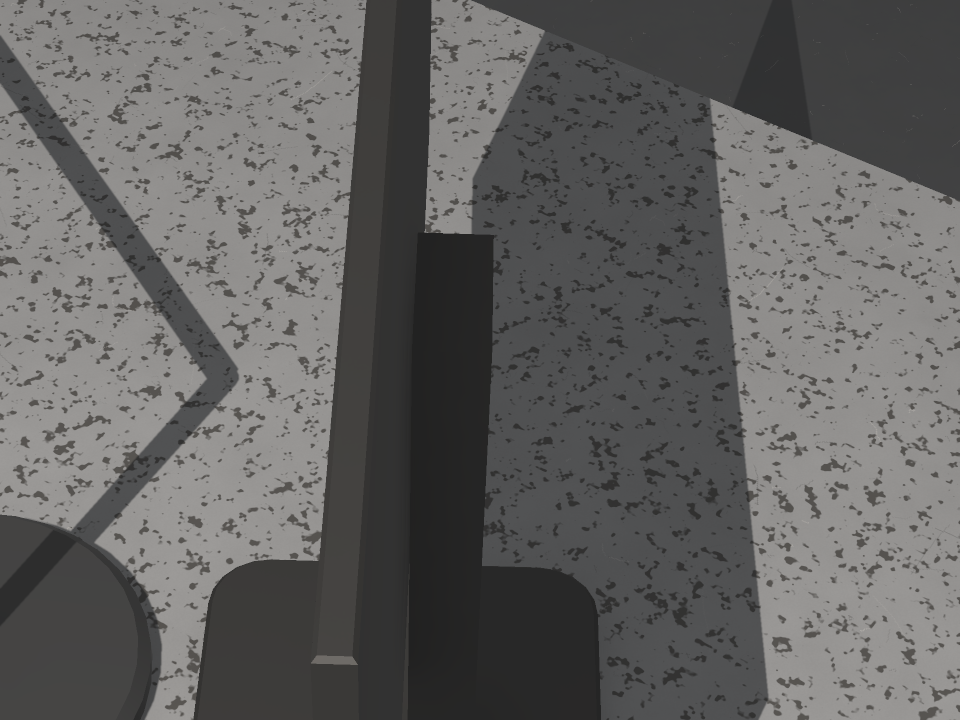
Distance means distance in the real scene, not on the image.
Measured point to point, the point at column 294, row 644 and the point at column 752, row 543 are 216 millimeters apart.
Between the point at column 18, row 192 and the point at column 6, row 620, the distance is 300 millimeters.
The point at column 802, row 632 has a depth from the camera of 955 millimeters.
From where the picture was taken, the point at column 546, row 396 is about 1052 millimeters away.
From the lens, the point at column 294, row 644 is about 930 millimeters away.
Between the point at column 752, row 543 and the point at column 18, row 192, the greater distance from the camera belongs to the point at column 18, row 192.
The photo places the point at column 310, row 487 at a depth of 1006 millimeters.
